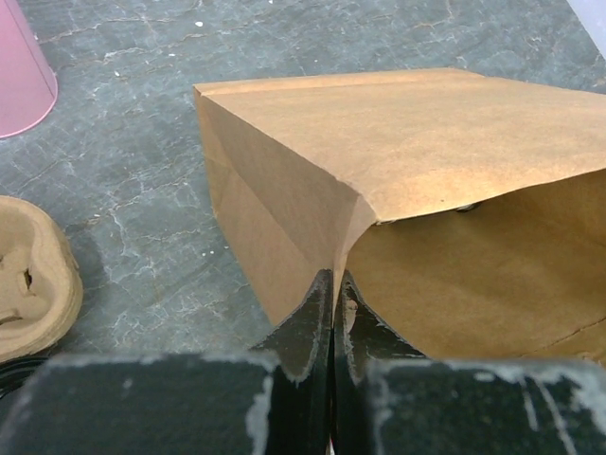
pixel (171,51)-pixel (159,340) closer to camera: Pixel (159,340)
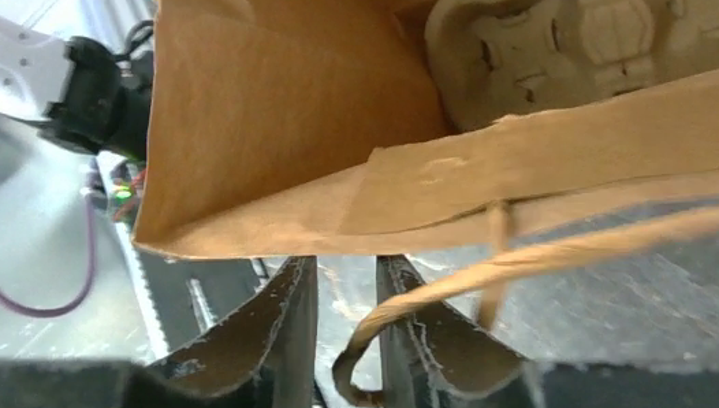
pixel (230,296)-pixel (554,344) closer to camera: Pixel (554,344)
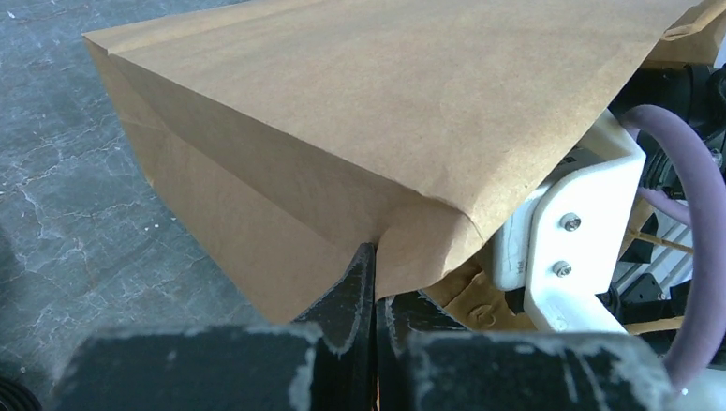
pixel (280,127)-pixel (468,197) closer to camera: Pixel (468,197)
